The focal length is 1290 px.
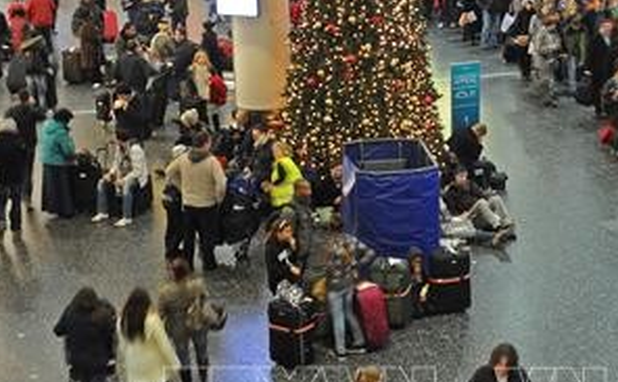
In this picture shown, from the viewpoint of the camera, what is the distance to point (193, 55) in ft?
57.8

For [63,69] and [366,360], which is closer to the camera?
[366,360]

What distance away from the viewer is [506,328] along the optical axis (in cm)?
1098

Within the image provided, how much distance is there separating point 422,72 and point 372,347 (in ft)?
14.6

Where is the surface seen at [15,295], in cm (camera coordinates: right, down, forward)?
(-269, 96, 1220)

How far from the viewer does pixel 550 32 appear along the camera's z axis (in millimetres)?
18897

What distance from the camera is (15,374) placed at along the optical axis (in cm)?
1053

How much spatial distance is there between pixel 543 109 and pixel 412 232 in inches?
271

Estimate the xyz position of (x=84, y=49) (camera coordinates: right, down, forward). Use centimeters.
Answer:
(-349, -222, 2049)

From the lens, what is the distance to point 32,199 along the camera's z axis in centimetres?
1506

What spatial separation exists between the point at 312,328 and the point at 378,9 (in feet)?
14.9

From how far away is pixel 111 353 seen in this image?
9.35 m

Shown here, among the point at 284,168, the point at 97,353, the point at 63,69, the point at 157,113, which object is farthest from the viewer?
the point at 63,69

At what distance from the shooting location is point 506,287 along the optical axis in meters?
11.9

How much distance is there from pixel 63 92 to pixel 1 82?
136 cm

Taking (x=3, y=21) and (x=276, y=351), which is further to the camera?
(x=3, y=21)

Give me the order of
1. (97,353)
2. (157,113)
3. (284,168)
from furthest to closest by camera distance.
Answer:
(157,113)
(284,168)
(97,353)

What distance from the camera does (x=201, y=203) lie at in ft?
40.5

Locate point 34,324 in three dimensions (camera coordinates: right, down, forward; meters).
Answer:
(-2.37, 1.16, 11.51)

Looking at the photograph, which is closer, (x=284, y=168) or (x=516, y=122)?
(x=284, y=168)

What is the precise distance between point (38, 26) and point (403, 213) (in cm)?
1050

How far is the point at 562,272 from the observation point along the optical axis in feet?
39.9

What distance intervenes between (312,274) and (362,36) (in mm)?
3762
